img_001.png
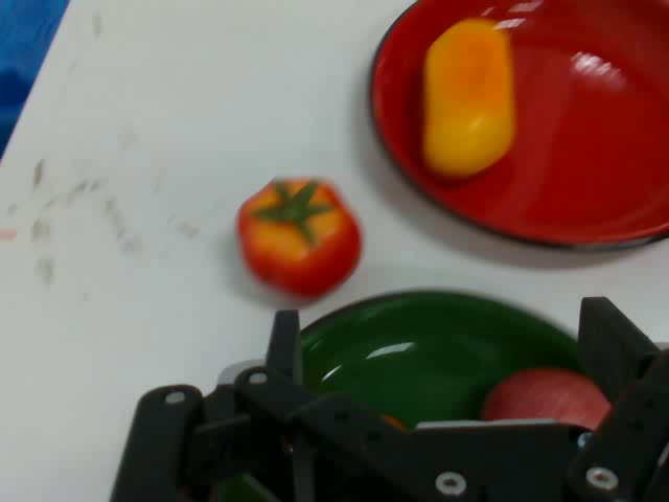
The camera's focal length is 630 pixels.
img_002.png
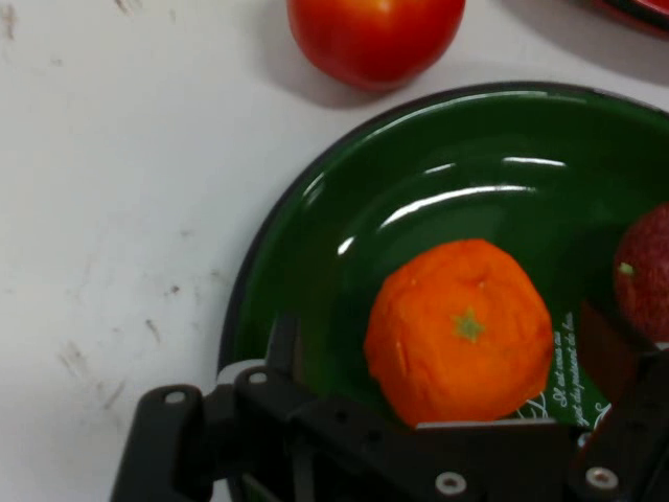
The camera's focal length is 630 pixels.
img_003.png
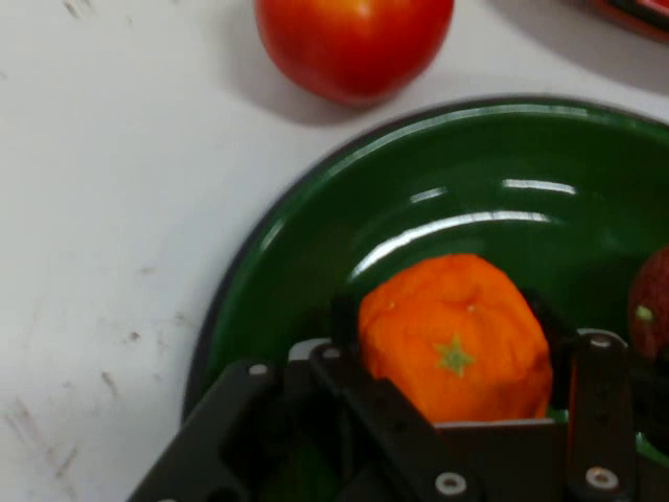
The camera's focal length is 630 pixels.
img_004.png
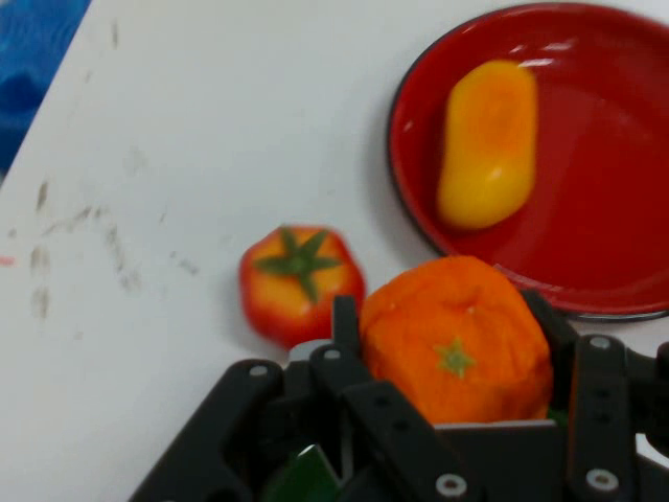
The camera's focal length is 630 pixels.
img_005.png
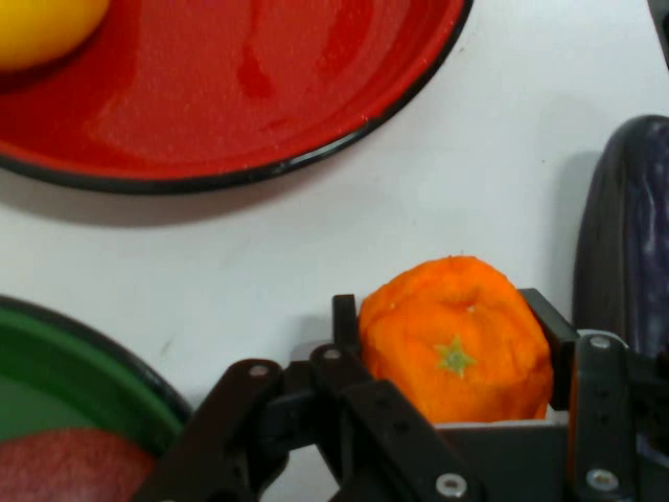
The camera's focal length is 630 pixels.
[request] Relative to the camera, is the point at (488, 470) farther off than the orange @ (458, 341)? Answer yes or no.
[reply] No.
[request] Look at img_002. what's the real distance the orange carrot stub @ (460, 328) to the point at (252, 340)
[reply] 0.074 m.
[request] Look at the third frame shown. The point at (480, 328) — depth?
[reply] 0.161 m.
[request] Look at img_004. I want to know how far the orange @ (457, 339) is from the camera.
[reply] 0.161 m.
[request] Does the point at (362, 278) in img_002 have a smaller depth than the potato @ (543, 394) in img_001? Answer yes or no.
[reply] Yes.
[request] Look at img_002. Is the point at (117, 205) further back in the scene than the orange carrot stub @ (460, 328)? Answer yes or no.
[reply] Yes.
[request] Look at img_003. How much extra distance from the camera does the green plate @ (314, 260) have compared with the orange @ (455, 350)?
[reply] 0.059 m.
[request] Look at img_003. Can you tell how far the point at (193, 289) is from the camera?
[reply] 0.226 m.
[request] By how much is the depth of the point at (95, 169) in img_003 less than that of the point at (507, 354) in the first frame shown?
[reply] 0.102 m.
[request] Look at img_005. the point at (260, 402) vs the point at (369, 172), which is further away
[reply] The point at (369, 172).
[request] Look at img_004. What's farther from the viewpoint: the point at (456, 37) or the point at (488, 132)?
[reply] The point at (456, 37).
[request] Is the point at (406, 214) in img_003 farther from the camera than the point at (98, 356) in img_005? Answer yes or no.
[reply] Yes.
